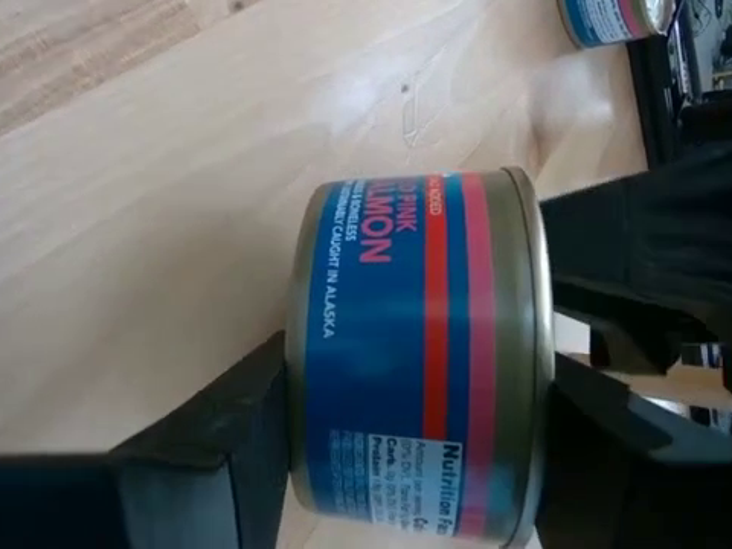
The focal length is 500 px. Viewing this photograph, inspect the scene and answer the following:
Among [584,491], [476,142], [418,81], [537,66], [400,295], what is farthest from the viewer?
[537,66]

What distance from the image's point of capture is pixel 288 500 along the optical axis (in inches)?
5.72

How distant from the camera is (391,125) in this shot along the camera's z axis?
0.570ft

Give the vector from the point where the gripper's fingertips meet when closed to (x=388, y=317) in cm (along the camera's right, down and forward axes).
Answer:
(0.0, -1.1, -2.0)

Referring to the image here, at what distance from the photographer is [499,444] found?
87 millimetres

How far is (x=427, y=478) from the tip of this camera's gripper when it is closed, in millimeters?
27

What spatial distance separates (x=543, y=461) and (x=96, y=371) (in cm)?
9.0

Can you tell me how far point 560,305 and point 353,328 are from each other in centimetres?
8.9

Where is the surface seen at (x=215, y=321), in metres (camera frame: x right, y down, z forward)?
(-0.039, 0.012, 0.125)

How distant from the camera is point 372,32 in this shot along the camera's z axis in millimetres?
165

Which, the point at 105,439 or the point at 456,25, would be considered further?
the point at 456,25

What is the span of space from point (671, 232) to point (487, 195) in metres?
0.06

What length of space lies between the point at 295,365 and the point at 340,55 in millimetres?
105

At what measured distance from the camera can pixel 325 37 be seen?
0.488 ft

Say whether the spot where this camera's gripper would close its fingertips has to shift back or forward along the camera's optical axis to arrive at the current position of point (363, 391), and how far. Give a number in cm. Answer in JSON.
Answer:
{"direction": "back", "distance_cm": 2.0}

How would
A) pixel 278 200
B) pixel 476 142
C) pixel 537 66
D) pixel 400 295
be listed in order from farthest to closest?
pixel 537 66 > pixel 476 142 > pixel 278 200 > pixel 400 295

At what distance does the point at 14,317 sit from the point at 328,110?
0.10 m

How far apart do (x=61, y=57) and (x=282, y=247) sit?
2.70 inches

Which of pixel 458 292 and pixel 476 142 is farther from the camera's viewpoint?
pixel 476 142

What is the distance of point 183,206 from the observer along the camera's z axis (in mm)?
117

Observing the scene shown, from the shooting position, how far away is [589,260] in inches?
5.17

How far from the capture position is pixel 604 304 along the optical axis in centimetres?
15.7

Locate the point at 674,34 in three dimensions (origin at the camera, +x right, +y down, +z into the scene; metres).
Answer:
(0.247, -0.192, 0.407)

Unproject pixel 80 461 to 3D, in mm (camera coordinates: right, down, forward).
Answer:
(-21, 14, 35)

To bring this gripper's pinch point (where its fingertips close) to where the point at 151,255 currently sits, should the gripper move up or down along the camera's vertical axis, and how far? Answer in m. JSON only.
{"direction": "up", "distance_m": 0.023}

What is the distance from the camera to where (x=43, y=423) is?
0.318 ft

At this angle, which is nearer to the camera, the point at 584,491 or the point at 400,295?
the point at 584,491
